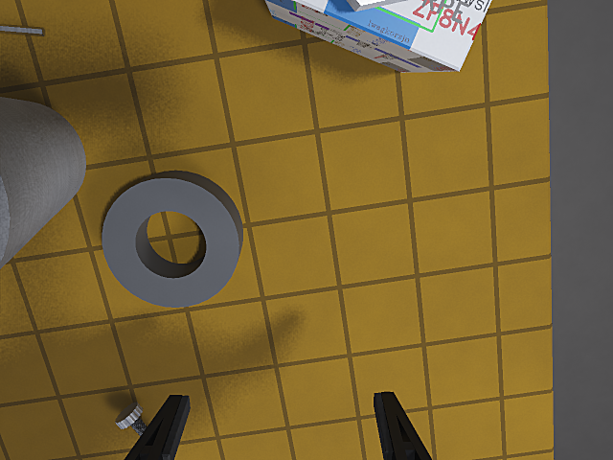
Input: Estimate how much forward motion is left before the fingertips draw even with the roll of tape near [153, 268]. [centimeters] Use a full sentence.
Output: To be level with the roll of tape near [153, 268], the gripper must still advance 7.7 cm.
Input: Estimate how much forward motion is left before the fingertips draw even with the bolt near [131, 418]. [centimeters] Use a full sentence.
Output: To be level with the bolt near [131, 418], the gripper must still advance 7.5 cm.
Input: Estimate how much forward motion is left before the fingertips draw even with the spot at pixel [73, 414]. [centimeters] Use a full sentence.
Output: To be level with the spot at pixel [73, 414], the gripper must still advance 8.7 cm.
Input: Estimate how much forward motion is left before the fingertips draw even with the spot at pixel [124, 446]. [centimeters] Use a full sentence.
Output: To be level with the spot at pixel [124, 446], the gripper must still advance 8.6 cm.
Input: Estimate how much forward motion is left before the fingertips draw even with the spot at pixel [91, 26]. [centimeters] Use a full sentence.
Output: To be level with the spot at pixel [91, 26], the gripper must still advance 9.8 cm.
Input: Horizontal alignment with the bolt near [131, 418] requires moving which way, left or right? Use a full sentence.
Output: To line up with the bolt near [131, 418], the gripper must shift left.
